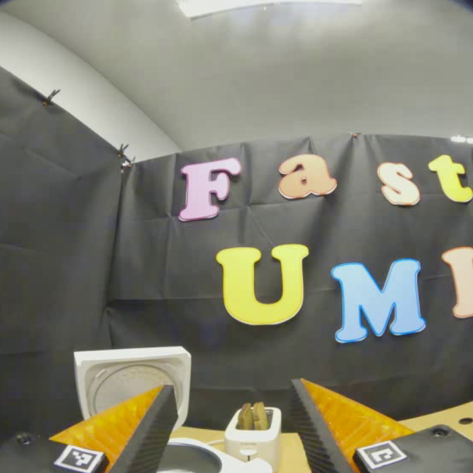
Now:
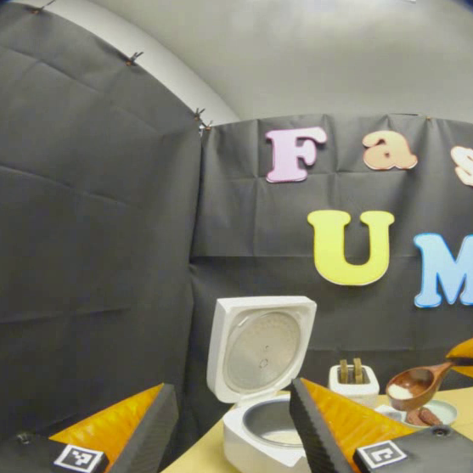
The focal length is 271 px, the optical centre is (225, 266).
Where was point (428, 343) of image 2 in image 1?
[355, 378]
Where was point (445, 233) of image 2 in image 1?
[369, 260]
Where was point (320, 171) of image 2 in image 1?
[233, 206]
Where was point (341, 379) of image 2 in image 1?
[240, 424]
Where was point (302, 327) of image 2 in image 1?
[177, 378]
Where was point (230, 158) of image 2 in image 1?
[146, 197]
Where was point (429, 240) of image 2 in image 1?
[349, 271]
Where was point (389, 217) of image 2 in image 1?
[303, 250]
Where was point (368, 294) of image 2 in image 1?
[285, 332]
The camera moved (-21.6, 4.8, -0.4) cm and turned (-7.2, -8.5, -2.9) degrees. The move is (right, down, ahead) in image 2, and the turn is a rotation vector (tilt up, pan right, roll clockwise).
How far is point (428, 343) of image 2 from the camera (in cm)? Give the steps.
In image 1: (355, 378)
Lens distortion: too large to triangulate
Depth ~ 81.6 cm
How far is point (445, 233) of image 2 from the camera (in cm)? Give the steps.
In image 1: (369, 260)
Lens distortion: too large to triangulate
Depth ~ 84.5 cm
